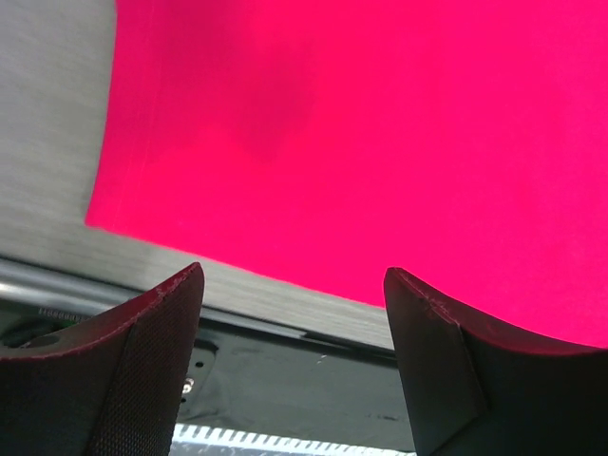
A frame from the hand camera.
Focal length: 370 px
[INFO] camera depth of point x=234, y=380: 0.30m
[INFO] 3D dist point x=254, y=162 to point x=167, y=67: 0.06m
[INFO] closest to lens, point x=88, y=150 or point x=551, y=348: Point x=551, y=348
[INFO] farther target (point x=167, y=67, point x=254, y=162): Point x=254, y=162
